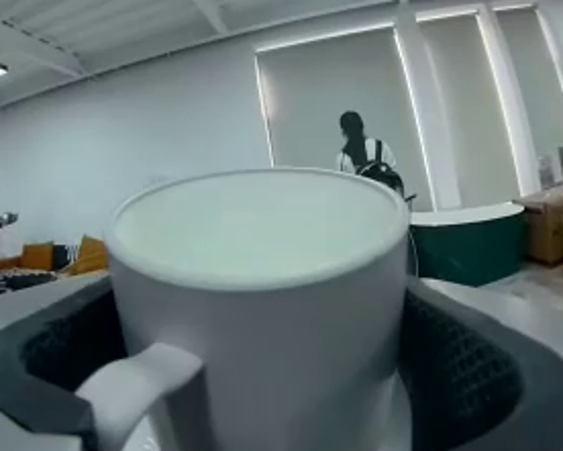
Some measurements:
Okay, the spot at (27, 209) versus the spot at (115, 49): which one's closer to the camera?
Answer: That's the spot at (115, 49).
How distant is the spot at (415, 90) from the spot at (115, 49)?
Answer: Just about 4.02 m.
6 m: is the spot at (415, 90) farther than that from the camera?
Answer: nope
What's the distance to the spot at (449, 192) from the camera position?
Answer: It's 3.52 m away.
Tell me the distance from the viewpoint to the spot at (202, 121).
Answer: 3.67 m.
